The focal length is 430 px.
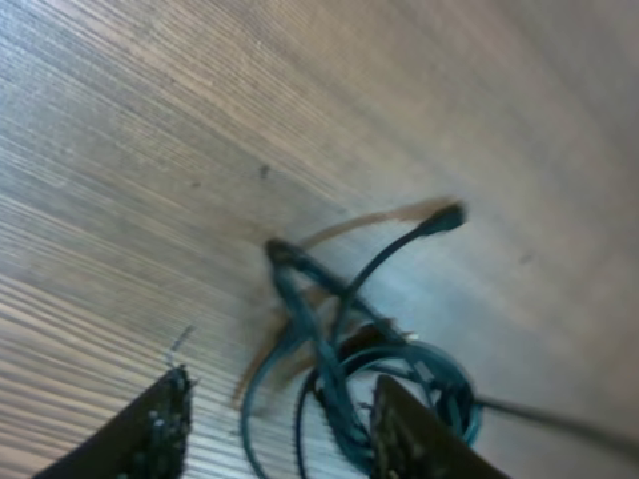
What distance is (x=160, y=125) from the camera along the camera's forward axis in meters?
0.216

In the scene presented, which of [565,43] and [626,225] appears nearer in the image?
[565,43]

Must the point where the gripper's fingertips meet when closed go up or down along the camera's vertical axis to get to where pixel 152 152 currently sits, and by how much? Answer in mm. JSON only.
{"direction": "up", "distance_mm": 79}

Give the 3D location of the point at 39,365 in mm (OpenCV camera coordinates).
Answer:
(-154, 69, 225)

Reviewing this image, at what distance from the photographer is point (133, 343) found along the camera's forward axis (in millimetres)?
242

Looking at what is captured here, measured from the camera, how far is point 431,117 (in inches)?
10.85

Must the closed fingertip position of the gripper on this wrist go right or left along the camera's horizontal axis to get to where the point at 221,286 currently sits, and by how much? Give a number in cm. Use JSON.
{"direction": "left", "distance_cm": 5.0}

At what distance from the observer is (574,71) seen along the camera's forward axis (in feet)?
1.013

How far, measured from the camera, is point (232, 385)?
0.275 meters

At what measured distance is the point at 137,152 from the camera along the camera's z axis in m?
0.215

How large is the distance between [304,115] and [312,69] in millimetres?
24

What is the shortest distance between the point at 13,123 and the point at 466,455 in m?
0.224

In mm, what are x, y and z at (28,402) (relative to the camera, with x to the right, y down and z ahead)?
(-163, 91, 228)

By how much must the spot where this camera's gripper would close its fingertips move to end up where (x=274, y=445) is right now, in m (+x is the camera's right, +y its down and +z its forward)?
(-0.024, 0.111, 0.207)

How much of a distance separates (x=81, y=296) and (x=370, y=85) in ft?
0.658

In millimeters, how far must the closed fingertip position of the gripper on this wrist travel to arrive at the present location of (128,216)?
164

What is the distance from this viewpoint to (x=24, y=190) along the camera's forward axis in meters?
0.199

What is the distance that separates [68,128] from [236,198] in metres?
0.091

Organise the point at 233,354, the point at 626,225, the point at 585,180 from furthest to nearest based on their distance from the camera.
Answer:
1. the point at 626,225
2. the point at 585,180
3. the point at 233,354

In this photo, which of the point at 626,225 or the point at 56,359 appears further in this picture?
the point at 626,225

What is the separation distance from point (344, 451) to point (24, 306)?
23.3 cm

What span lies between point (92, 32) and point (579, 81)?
311mm

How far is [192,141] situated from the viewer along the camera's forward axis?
8.81 inches

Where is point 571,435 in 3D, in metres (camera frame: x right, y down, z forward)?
(0.245, 0.192, 0.437)

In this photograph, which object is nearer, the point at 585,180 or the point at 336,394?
the point at 336,394

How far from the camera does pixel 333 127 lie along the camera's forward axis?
0.827 feet

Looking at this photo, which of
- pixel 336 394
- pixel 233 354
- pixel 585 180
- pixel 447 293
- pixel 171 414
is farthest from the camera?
pixel 585 180
